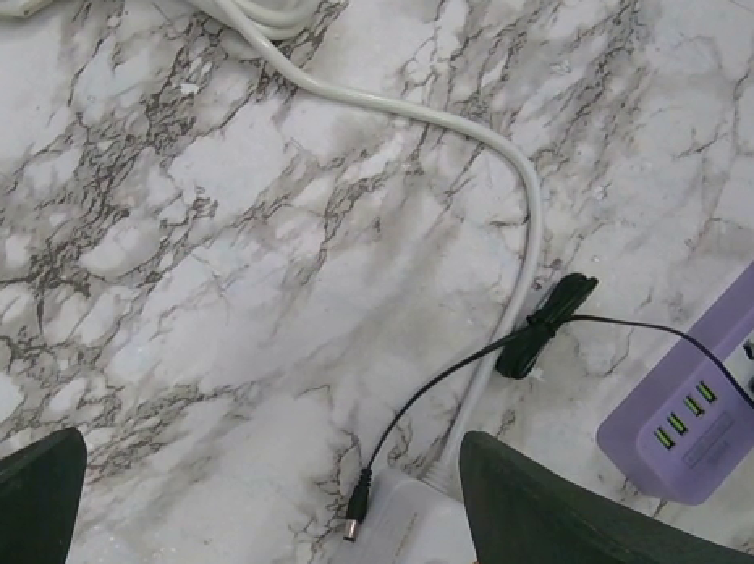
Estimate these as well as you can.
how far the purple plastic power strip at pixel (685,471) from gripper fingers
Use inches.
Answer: The gap between the jaw tips and the purple plastic power strip at pixel (685,471) is about 9.6 in.
